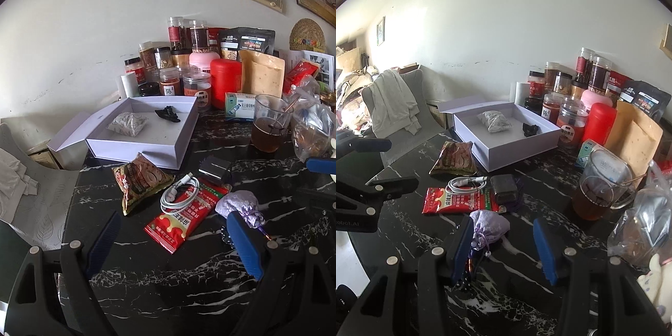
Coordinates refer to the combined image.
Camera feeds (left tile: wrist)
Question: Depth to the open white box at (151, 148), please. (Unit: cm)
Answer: 29.9 centimeters

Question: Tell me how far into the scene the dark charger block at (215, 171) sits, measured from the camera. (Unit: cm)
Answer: 25.4 centimeters

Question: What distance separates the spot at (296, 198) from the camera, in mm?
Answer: 223 millimeters

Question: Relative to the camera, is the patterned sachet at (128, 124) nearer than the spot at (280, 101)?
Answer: No

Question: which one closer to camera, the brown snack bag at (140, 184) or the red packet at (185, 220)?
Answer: The red packet

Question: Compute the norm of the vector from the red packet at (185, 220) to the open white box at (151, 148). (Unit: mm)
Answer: 144 millimeters

